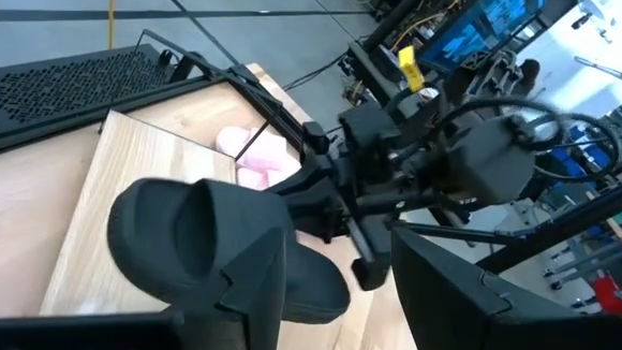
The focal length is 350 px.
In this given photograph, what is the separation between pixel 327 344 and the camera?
1.725ft

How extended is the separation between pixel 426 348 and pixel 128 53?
3.912ft

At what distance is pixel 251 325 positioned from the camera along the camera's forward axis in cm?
6.1

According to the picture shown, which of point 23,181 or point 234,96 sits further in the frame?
point 234,96

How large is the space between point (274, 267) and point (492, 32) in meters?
1.48

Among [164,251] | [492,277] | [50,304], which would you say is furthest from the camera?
[50,304]

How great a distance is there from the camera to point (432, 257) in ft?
0.27

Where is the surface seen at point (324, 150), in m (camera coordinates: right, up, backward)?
(0.014, 0.026, -0.378)

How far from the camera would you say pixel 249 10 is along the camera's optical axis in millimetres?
3550

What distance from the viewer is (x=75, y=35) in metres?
1.79

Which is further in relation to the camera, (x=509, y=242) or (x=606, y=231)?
(x=606, y=231)

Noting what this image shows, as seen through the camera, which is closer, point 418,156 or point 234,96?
point 418,156

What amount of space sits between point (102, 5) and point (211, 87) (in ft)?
6.23

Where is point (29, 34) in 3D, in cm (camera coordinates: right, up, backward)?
(-133.0, 66.1, -161.1)

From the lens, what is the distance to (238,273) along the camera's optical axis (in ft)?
0.24

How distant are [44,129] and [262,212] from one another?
33.3cm

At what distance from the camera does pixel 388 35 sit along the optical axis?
1253mm

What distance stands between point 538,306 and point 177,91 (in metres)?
0.67

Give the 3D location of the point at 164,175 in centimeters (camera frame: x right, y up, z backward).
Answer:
(-21.3, -0.1, -50.1)

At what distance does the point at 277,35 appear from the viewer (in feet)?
11.89

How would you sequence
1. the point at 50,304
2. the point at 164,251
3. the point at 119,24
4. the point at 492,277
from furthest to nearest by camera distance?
the point at 119,24 → the point at 50,304 → the point at 164,251 → the point at 492,277

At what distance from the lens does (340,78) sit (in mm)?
3911

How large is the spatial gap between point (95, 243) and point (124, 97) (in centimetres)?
28.5
